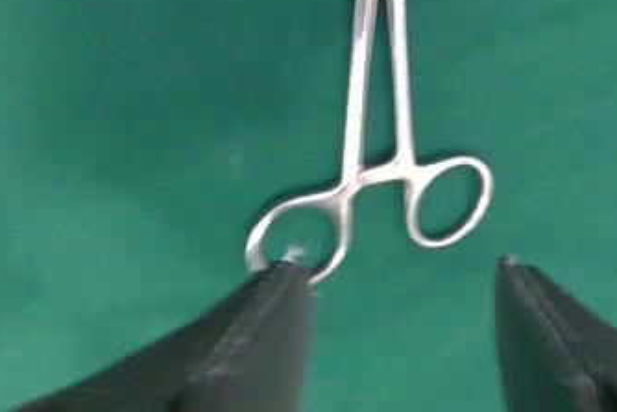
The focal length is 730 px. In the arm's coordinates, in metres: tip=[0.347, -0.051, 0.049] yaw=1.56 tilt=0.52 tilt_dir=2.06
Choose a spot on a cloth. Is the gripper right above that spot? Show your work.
Cloth: at (56, 13)
Going straight down, the gripper lands at: (310, 159)
Gap right in the image ≈ -0.048 m
Gap up in the image ≈ 0.046 m
Image right, in the arm's axes = (cos(yaw), sin(yaw)) = (cos(1.56), sin(1.56)) = (0.011, 1.000)
Image up, in the arm's axes = (-sin(yaw), cos(yaw)) = (-1.000, 0.011)
Move = gap right * image right + gap up * image up = -0.048 * (0.011, 1.000) + 0.046 * (-1.000, 0.011) = (-0.047, -0.047) m
Target = tip + move = (0.347, -0.051) + (-0.047, -0.047) = (0.300, -0.098) m
Length of the move = sqrt((-0.047)^2 + (-0.047)^2) = 0.066 m
Lined up (within 0.02 m)? 0.066 >= 0.02, so no
